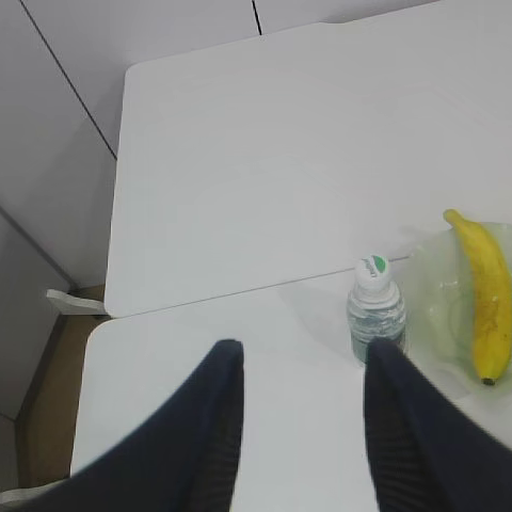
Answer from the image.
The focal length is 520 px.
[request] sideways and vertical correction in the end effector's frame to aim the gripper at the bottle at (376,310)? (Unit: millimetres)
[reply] Right 74 millimetres, then down 173 millimetres
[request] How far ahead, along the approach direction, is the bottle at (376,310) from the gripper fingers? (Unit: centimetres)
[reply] 34.7 centimetres
